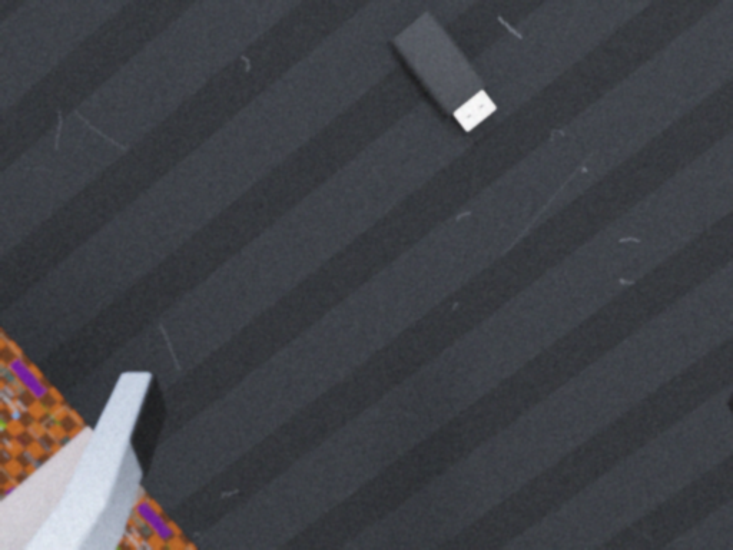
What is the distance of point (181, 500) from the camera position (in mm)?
312

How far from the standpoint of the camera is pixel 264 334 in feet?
0.983

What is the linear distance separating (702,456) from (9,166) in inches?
12.68

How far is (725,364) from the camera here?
0.974ft

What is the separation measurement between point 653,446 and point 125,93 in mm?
270

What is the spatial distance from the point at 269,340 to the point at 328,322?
27mm

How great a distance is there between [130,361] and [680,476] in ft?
0.807

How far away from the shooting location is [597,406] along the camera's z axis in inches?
11.85

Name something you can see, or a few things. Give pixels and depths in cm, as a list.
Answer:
- plug (443, 70): 27.5 cm

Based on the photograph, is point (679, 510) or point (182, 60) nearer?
point (182, 60)

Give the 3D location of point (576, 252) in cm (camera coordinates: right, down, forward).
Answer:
(8.8, -0.9, 29.1)

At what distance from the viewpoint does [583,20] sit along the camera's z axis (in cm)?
27.7

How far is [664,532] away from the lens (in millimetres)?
309

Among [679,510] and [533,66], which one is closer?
[533,66]

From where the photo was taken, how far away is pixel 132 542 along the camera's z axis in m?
1.176

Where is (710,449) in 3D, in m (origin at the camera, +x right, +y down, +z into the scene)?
(0.150, 0.076, 0.303)

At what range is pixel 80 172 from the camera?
29.1 cm
